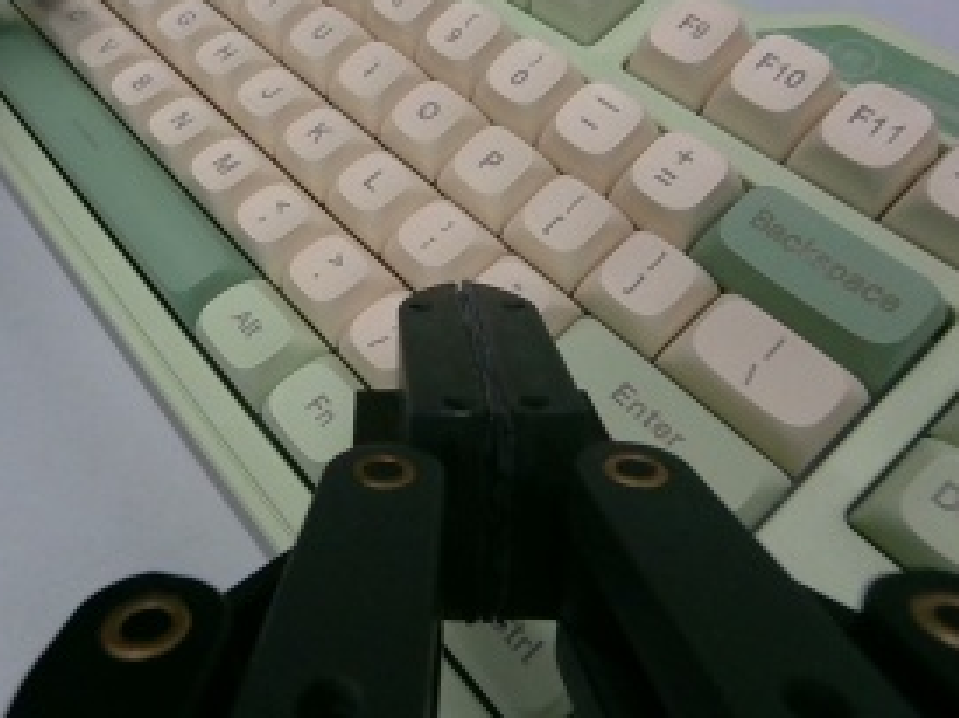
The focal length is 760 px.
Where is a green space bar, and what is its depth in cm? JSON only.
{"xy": [180, 253], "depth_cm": 15.4}
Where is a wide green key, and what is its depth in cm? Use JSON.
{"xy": [778, 253], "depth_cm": 12.4}
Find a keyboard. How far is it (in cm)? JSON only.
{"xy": [351, 92], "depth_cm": 16.6}
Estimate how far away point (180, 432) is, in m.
0.164
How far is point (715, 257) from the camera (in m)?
0.129
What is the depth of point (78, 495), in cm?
16.1
